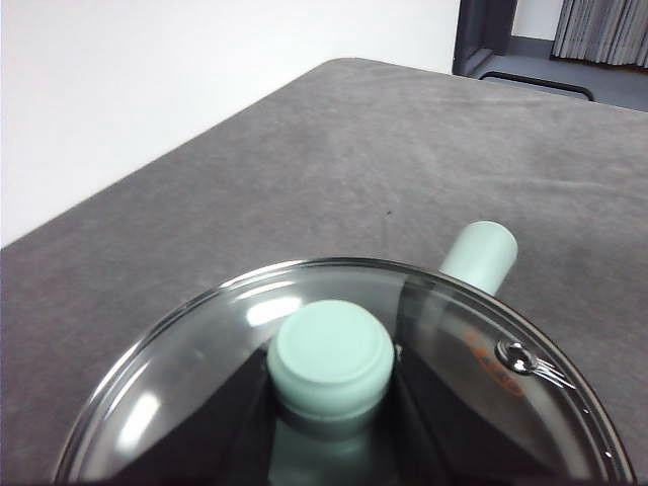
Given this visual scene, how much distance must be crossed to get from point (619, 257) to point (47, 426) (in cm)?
46.1

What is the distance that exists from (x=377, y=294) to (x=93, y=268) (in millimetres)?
308

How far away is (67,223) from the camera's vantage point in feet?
1.501

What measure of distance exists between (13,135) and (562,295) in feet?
1.606

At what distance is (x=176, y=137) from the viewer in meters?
0.561

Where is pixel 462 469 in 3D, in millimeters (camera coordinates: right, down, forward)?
(19, 33, 68)

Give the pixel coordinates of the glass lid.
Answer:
(204, 354)

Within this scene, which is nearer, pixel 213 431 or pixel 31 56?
pixel 213 431

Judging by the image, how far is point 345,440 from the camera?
4.33 inches

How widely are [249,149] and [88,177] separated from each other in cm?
17.9

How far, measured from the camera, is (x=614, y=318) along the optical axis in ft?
1.164

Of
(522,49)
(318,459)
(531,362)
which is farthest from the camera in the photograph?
(522,49)

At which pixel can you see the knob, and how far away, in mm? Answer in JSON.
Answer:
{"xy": [331, 354], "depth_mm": 107}

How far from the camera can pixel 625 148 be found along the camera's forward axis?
1.791 ft

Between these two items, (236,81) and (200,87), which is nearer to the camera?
(200,87)

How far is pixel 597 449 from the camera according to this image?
137 millimetres

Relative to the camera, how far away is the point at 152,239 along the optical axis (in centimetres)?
43.5

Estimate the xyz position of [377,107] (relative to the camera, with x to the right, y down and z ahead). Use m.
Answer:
(0.063, -0.190, 0.644)

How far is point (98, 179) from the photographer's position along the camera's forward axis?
0.494m
